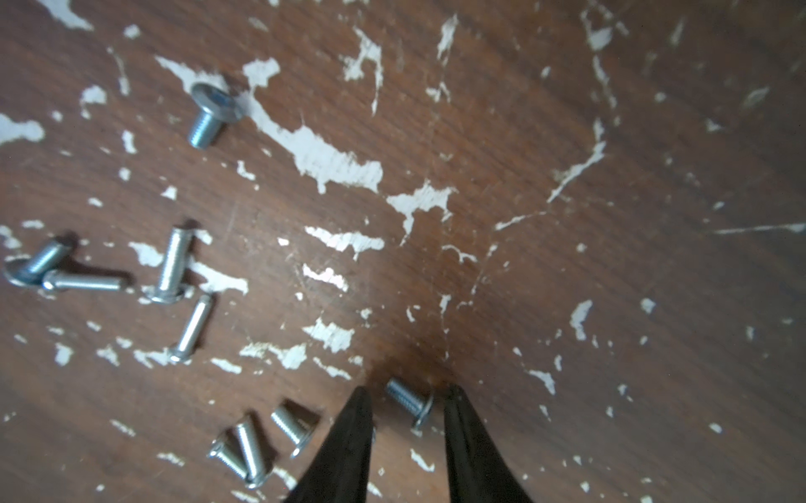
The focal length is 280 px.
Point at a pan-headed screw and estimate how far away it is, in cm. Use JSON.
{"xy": [298, 432], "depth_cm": 9.8}
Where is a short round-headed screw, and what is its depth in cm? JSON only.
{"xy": [180, 351], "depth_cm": 9.5}
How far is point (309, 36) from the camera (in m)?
0.074
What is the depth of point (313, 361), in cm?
9.7
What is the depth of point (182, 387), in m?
0.104
